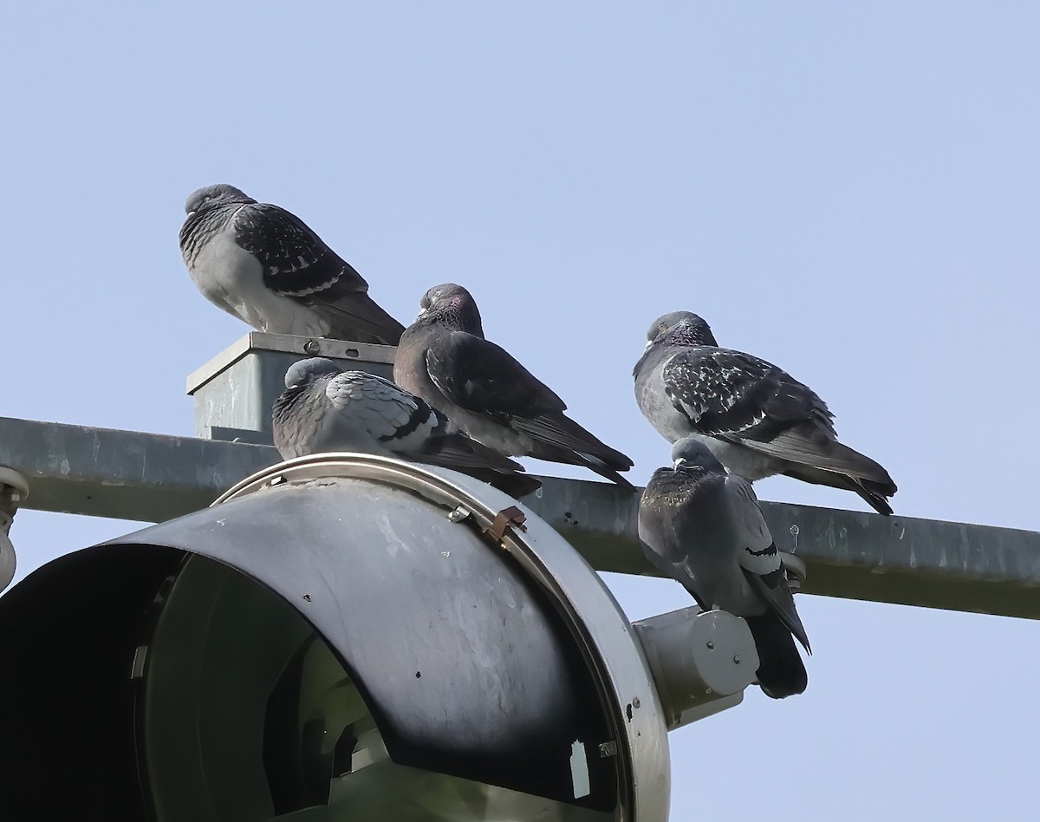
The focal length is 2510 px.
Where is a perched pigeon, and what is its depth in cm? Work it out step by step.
Position in the image: (747, 411)
Endpoints: (645, 350), (888, 496)
Apparent span = sqrt((888 - 645)**2 + (496 - 350)**2) = 283 px
Real span ~ 28.0 cm
Depth = focal length * real span / apparent span = 2510 * 28.0 / 283 = 248.3 cm
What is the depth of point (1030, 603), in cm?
171.2
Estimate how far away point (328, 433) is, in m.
1.99
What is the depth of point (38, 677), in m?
1.17
